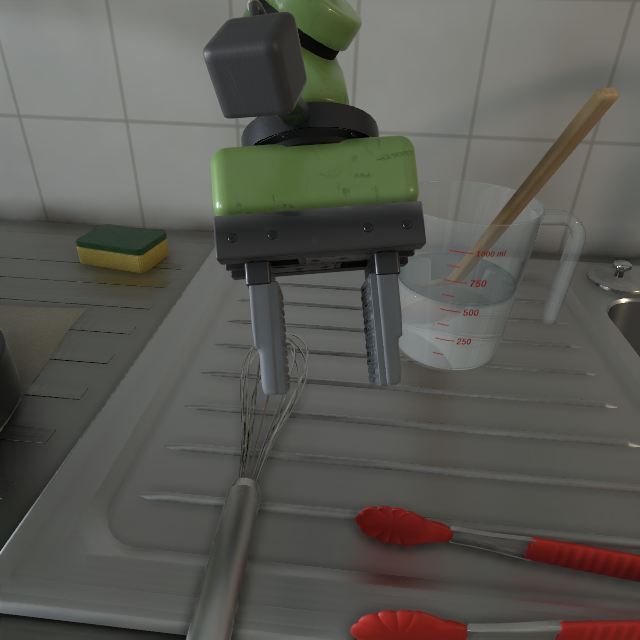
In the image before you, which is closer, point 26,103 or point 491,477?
point 491,477

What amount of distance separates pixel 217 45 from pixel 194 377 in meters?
0.336

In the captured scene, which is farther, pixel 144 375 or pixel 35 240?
pixel 35 240

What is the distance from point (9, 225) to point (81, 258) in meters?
0.206

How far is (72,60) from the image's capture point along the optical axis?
632 mm

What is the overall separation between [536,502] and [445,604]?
0.107 m

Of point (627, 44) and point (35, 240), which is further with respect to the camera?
point (35, 240)

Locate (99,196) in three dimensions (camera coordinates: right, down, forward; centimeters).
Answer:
(-32.0, -17.9, 72.3)

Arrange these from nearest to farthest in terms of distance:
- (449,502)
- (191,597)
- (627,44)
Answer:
(191,597) < (449,502) < (627,44)

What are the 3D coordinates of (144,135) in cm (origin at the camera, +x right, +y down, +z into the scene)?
(-23.6, -24.8, 67.2)

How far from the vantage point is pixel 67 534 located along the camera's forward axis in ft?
0.984

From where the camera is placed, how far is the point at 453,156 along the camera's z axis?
647mm

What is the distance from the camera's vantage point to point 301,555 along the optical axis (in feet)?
0.982

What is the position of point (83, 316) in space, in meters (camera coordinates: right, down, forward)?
(-0.249, -0.004, 0.525)

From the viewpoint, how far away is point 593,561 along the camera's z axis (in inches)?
10.92

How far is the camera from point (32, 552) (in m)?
0.290

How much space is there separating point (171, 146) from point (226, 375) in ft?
1.265

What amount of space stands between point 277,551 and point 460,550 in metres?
0.112

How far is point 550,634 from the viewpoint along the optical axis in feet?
0.792

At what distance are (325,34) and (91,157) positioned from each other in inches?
22.11

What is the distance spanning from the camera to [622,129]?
61.1cm

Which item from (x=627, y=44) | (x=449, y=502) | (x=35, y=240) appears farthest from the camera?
(x=35, y=240)

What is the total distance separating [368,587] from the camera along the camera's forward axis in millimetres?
277
